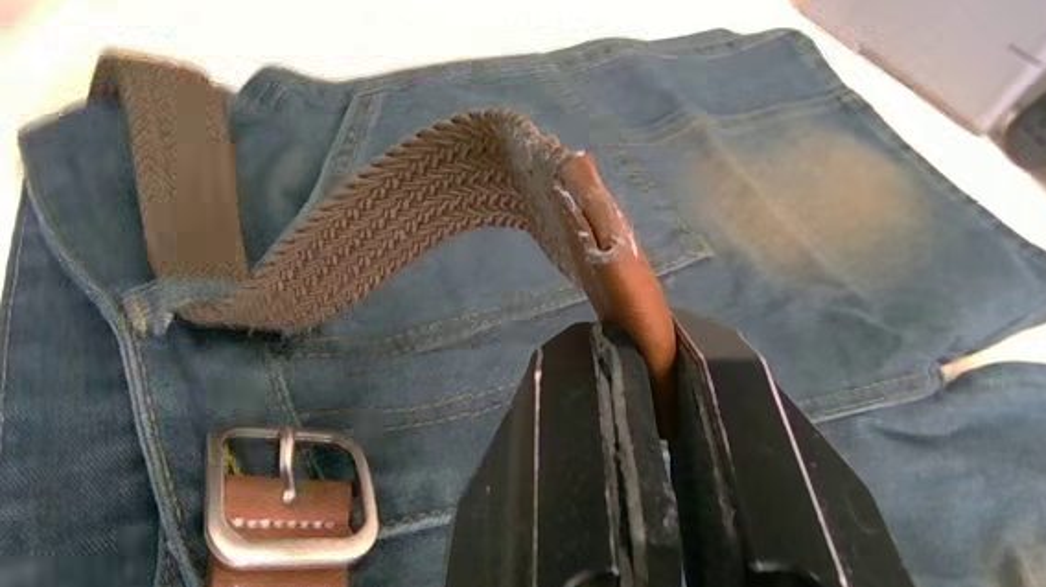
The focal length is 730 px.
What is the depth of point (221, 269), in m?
0.236
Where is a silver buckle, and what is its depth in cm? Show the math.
Pixel: (244, 552)
Edges: (207, 498), (374, 498)
Size in pixels = 374 - 207 = 167 px
Actual size ≈ 4.4 cm
Depth = focal length * actual size / size in pixels = 730 * 4.4 / 167 = 19.2 cm
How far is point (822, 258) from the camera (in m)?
0.379
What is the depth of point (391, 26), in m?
0.415
